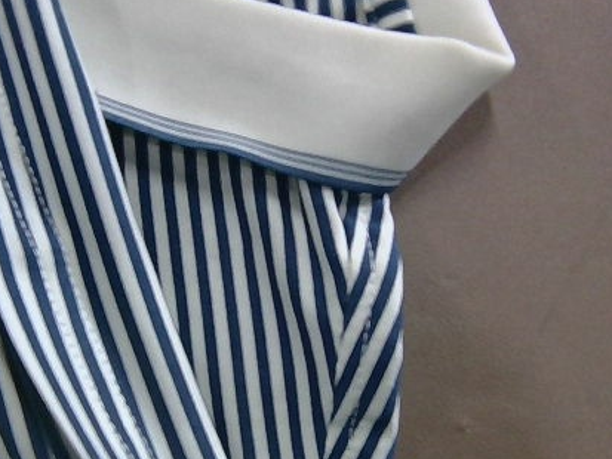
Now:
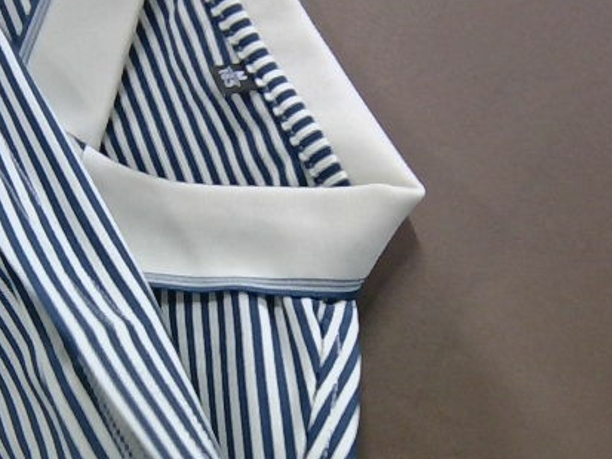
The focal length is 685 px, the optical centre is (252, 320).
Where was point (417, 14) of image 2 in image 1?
out of view
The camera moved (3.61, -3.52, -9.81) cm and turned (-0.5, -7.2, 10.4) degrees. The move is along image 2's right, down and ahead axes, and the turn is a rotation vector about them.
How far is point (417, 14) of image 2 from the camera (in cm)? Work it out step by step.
In image 1: out of view, so can't triangulate
Depth by eye ~ 25.4 cm
